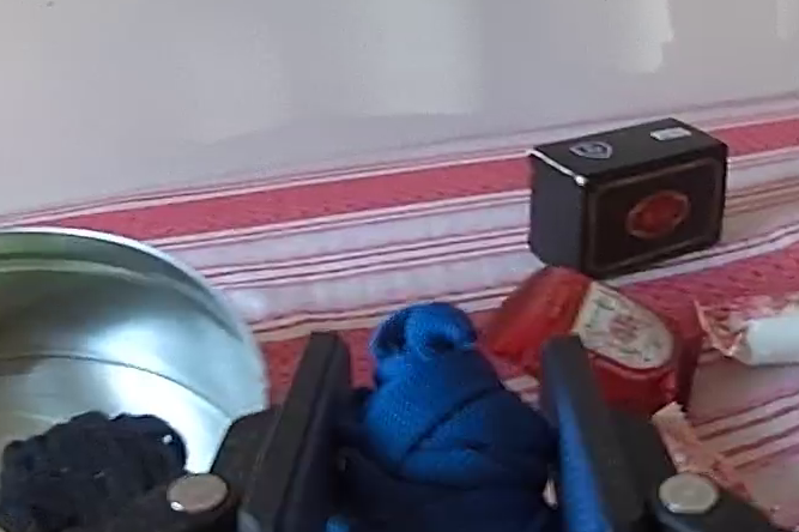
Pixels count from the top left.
**Question:** The black box @ [627, 210] would vanish from the frame earliest under a pan in which direction, left or right?
A) left
B) right
**Answer:** A

**Question:** If this photo were rotated 90 degrees counterclockwise, would the black box @ [627, 210] end up nearer the bottom or top?
A) top
B) bottom
**Answer:** A

